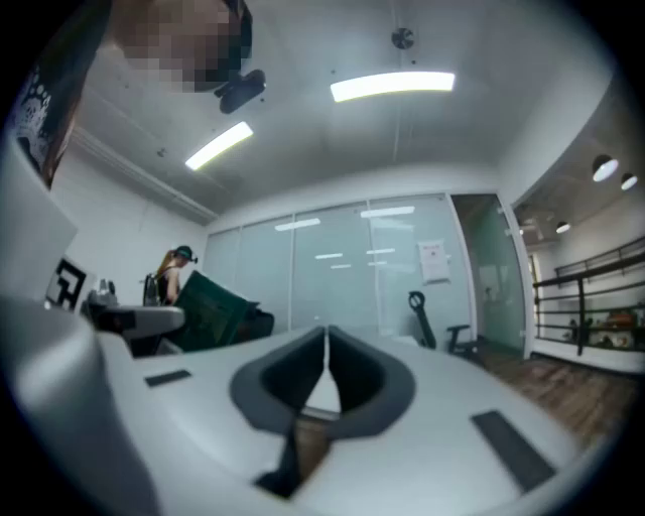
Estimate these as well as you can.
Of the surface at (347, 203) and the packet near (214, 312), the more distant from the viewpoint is the surface at (347, 203).
